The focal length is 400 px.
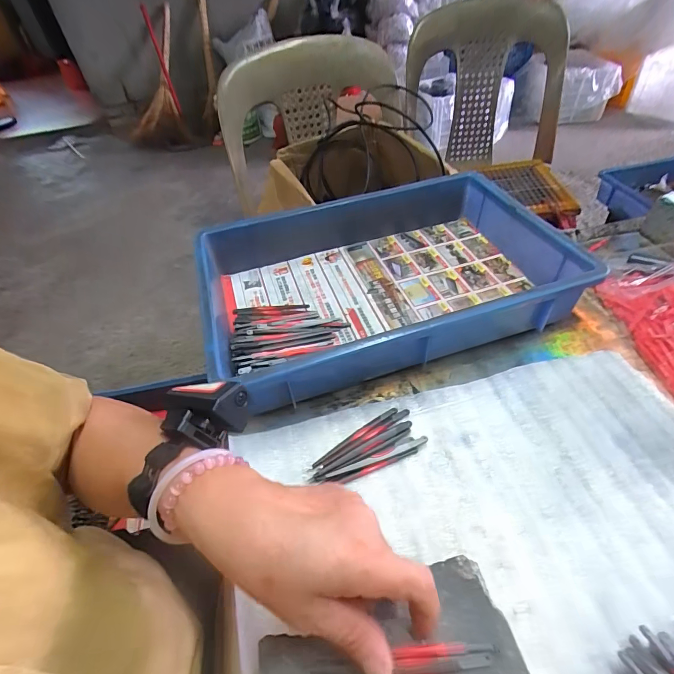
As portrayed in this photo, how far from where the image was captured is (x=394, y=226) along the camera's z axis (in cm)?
63.9

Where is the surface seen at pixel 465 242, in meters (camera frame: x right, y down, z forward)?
(0.198, -0.147, 0.616)

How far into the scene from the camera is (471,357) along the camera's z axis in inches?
18.08

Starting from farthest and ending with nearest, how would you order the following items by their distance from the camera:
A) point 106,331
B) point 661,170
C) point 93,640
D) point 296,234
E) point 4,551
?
point 106,331 → point 661,170 → point 296,234 → point 93,640 → point 4,551

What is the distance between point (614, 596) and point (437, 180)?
1.789 ft

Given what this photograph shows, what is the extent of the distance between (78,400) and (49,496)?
6.7 cm

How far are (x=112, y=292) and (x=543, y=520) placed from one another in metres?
1.65

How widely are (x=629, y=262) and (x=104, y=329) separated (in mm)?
1541

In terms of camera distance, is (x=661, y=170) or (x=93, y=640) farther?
(x=661, y=170)

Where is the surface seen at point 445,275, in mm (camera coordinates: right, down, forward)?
(153, -87, 561)

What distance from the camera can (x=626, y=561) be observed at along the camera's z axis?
1.001 ft

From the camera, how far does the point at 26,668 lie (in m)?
0.18

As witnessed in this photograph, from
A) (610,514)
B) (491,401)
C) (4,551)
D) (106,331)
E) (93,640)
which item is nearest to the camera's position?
(4,551)

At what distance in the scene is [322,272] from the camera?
23.24 inches

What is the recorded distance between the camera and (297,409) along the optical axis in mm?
430

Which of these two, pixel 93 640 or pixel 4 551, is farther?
pixel 93 640

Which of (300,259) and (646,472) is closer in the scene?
(646,472)

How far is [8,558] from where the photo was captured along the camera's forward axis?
0.19m

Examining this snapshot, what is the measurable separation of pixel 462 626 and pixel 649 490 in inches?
8.68

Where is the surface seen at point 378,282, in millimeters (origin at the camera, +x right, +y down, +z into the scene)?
(59, -76, 559)

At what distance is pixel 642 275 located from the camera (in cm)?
51.1

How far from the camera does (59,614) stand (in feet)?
0.66

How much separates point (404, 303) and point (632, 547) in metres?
0.33
